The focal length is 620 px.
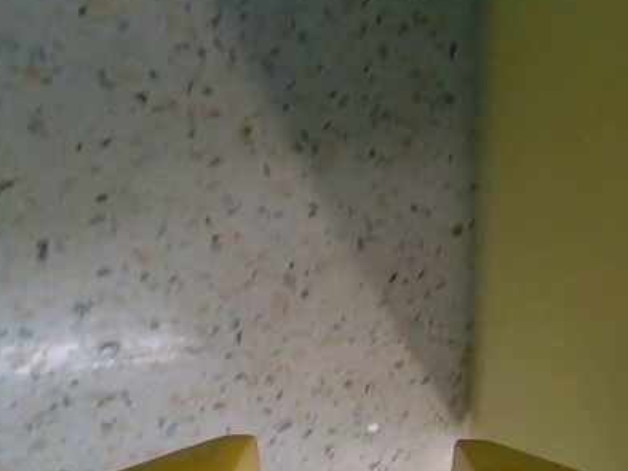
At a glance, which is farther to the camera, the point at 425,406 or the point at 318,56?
the point at 425,406

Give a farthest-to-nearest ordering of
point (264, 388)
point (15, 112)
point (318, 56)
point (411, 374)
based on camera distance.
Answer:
1. point (411, 374)
2. point (264, 388)
3. point (318, 56)
4. point (15, 112)

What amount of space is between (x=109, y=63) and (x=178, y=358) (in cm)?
6.6

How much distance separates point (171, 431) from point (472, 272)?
0.09 meters

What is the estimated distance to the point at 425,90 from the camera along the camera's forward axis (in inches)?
6.01

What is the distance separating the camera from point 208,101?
0.427ft

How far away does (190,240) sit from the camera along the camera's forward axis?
0.14 metres

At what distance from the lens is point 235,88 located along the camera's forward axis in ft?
0.43

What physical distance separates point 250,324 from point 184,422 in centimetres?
2.8

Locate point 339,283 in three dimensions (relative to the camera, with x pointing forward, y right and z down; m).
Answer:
(0.159, 0.007, 0.012)

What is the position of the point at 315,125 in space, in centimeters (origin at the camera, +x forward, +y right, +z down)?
(14.3, 0.1, -2.5)

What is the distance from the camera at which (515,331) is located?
15.8cm

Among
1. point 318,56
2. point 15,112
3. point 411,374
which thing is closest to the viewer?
point 15,112

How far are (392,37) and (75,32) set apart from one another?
69 mm

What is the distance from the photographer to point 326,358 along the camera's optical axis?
0.540 feet

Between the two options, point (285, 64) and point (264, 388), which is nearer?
point (285, 64)

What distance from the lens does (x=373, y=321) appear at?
168 millimetres

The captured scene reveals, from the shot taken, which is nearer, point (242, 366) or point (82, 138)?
point (82, 138)

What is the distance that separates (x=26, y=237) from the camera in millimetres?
123

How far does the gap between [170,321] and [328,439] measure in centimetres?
6.2

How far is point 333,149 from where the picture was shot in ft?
0.48

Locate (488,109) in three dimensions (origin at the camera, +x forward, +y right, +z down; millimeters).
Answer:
(157, 45, -32)

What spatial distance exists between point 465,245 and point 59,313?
0.347ft
